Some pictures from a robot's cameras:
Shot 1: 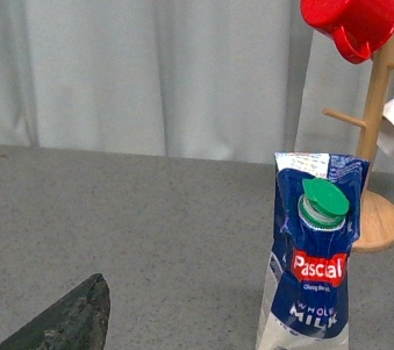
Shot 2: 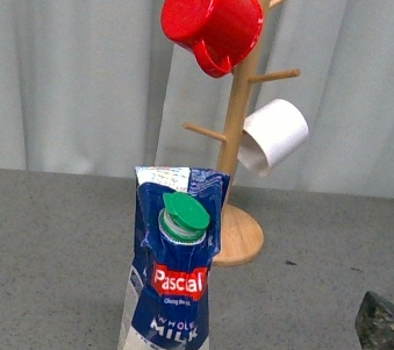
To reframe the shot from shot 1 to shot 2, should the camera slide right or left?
Right.

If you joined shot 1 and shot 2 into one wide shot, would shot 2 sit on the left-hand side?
No.

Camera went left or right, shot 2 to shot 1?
Left.

